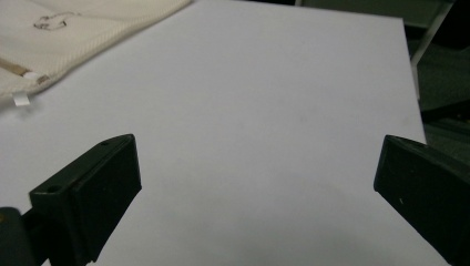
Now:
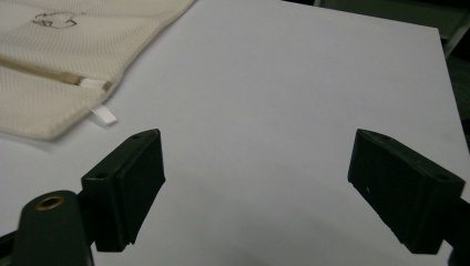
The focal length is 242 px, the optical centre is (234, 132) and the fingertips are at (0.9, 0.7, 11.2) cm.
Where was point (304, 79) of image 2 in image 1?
[273, 75]
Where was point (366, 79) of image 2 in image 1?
[333, 72]
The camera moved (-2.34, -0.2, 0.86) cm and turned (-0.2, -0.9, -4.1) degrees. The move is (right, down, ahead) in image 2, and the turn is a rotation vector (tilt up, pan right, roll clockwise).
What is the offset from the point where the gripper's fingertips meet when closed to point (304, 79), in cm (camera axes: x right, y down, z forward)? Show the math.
In image 1: (273, 75)
Lens distortion: small
With the camera's turn undone = (273, 75) rotated by (0.2, 0.9, 4.1) degrees = (281, 77)
Parallax in x = 281 - 304 = -23 px
Pixels from centre = 281 - 234 = 47 px
Depth = (focal length * move right - pixels from centre * move ahead) / parallax = (242 * (-2.34) - 47 * 0.86) / (-23) = (-566.28 - 40.42) / (-23) = -606.7 / (-23) = 26.4 cm
Right of the camera = (x - centre x) * depth / focal length = (304 - 234) * 26.4 / 242 = 7.6 cm
Down from the camera = (y - centre y) * depth / focal length = (79 - 132) * 26.4 / 242 = -5.8 cm
From the fingertips = (right, down, depth) - fingertips = (7.6, -5.8, 26.4) - (0.9, 0.7, 11.2) = (6.7, -6.5, 15.2) cm
Would the fingertips close on that exact spot? no
